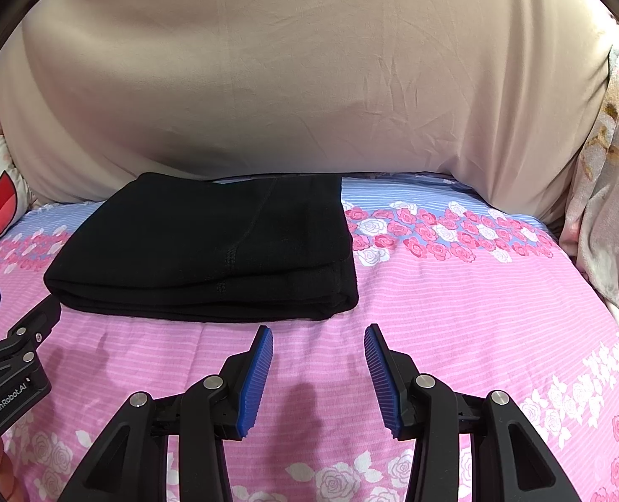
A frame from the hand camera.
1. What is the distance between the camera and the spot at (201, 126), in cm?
About 27.7 cm.
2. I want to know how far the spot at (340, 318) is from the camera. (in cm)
About 19.0 cm.
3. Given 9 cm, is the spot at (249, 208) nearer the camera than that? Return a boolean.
False
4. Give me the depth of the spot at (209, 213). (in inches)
About 8.9 in.
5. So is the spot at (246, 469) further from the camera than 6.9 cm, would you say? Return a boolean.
True
